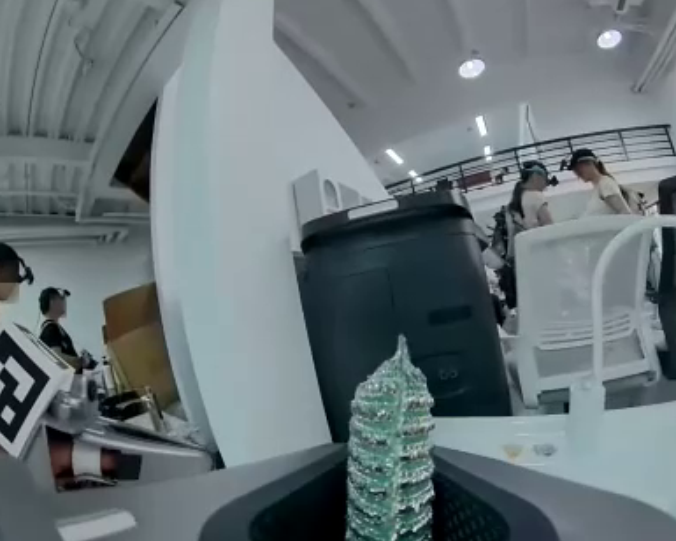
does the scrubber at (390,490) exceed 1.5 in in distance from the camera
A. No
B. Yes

B

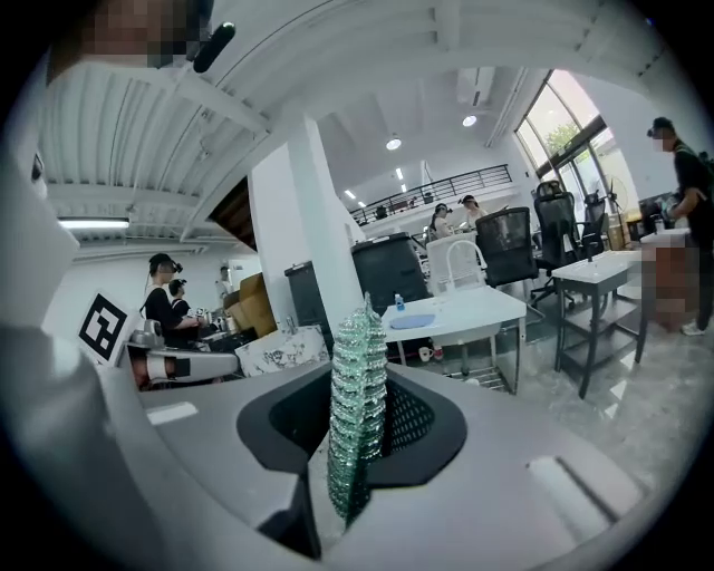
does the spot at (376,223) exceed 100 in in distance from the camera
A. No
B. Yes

B

